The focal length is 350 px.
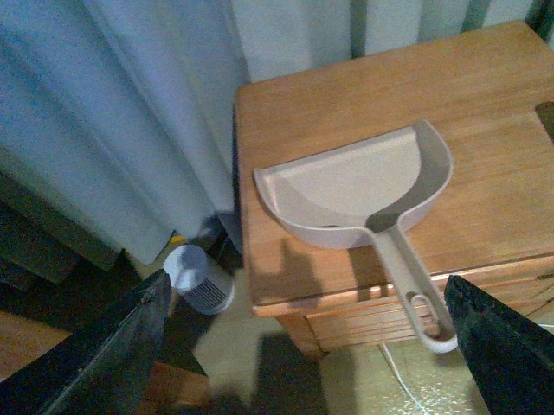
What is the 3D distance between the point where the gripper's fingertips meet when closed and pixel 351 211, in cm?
32.6

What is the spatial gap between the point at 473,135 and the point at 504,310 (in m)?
0.42

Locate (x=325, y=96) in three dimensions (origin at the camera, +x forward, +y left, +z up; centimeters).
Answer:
(52.2, -7.5, 17.6)

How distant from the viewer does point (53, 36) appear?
0.45 m

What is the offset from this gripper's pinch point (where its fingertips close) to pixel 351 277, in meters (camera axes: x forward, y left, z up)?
(0.271, -0.071, -0.049)

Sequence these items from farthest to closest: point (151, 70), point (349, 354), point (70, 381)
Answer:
point (349, 354), point (151, 70), point (70, 381)

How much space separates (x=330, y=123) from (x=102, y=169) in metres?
0.48

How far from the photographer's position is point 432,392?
2.288 feet

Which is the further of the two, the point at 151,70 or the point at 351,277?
the point at 151,70

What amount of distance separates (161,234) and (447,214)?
762 millimetres

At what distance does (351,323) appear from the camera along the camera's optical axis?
0.51 m

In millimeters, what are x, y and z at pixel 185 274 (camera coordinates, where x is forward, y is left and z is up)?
(820, 216, -148)

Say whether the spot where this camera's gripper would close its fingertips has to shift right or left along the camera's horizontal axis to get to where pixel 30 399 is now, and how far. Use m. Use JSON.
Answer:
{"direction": "left", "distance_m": 0.050}

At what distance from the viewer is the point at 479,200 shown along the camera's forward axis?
1.280 ft

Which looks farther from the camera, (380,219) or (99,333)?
(380,219)

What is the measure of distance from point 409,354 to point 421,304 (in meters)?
0.55

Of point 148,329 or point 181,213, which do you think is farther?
point 181,213

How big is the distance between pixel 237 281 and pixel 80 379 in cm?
91.9

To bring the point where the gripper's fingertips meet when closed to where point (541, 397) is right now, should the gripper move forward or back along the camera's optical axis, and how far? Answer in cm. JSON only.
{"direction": "back", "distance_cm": 3.2}

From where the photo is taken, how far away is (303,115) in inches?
20.13

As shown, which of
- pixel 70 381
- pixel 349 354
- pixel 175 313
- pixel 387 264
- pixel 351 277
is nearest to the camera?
pixel 70 381

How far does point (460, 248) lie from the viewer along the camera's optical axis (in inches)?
14.42

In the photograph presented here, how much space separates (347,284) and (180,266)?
1.840 feet

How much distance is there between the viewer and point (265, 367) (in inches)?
31.74

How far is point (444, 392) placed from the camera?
693mm

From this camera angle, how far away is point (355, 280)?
14.57 inches

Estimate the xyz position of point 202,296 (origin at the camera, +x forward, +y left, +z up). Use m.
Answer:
(0.850, 0.183, -0.209)
